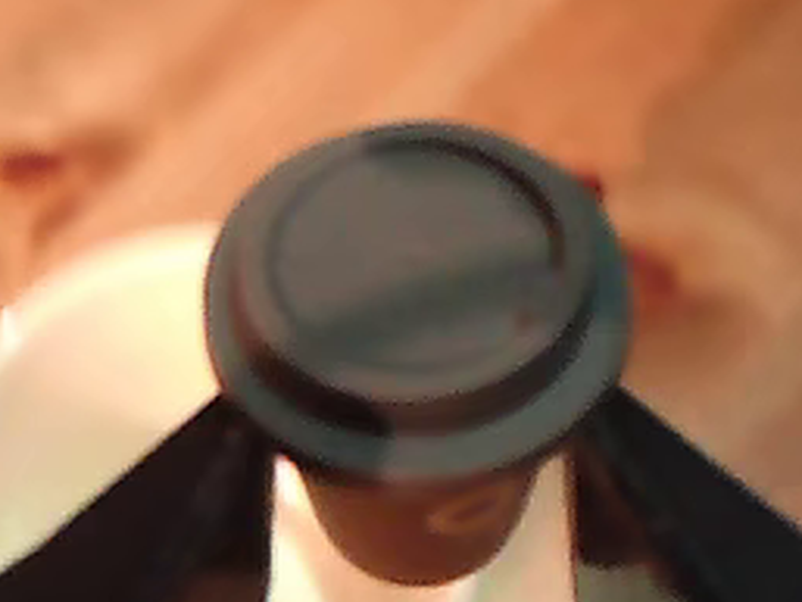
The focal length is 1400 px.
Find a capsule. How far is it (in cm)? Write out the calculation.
Location: (419, 316)
Edge pixels: (288, 457), (570, 175)
Size in pixels = √((570 - 288)² + (457 - 175)²) = 399 px
Actual size ≈ 3.3 cm
Distance = focal length × actual size / size in pixels = 1400 × 3.3 / 399 = 11.6 cm
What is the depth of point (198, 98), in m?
0.354
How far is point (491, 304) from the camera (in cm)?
11.2
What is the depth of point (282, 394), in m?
0.111
